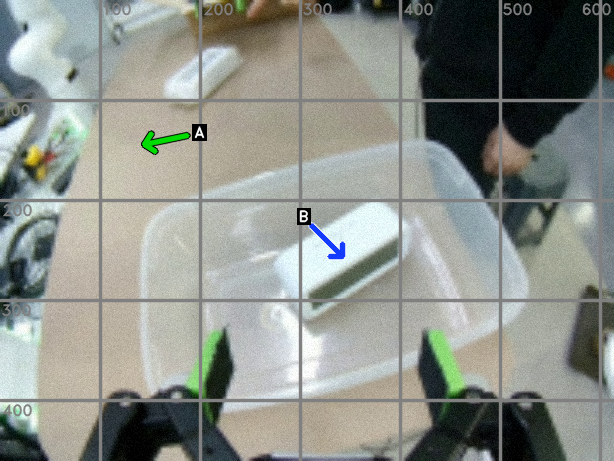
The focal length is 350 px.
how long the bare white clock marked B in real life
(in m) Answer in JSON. {"estimate_m": 0.132}
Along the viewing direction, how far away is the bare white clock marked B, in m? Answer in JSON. {"estimate_m": 0.319}
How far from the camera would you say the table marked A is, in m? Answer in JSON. {"estimate_m": 0.577}
